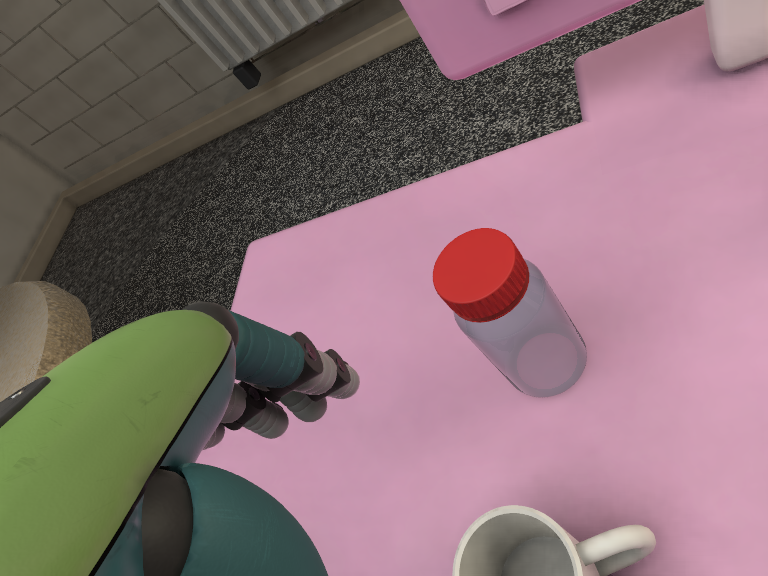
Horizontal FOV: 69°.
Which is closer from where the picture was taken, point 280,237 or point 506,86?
point 280,237

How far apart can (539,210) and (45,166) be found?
3628 millimetres

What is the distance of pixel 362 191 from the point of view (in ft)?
6.349

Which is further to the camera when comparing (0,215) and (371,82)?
(0,215)

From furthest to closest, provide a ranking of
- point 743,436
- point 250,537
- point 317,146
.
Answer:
point 317,146 → point 743,436 → point 250,537

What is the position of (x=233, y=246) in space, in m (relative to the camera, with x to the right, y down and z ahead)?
(-0.589, -0.162, 2.198)

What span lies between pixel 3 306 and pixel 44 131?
2.171 meters

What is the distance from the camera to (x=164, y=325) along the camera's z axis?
0.394 feet

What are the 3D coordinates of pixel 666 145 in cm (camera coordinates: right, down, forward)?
(22.6, -11.4, 44.9)

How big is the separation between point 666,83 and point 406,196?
25.6cm

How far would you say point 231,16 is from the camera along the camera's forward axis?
6.753 ft

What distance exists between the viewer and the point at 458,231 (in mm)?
522

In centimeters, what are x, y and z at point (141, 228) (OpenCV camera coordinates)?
(-118.1, -29.0, 273.7)

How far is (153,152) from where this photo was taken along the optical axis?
292.3 centimetres

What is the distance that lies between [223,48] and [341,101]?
500mm

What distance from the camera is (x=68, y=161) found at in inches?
129.64

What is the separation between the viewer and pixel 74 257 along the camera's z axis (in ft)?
9.835

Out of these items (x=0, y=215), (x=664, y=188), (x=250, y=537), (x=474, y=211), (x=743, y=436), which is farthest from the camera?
(x=0, y=215)

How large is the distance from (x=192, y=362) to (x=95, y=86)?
126.84 inches

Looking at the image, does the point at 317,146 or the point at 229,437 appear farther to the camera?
the point at 317,146

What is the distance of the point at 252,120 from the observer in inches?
106.29

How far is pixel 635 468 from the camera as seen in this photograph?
0.341 metres

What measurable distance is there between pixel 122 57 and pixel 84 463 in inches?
120.50
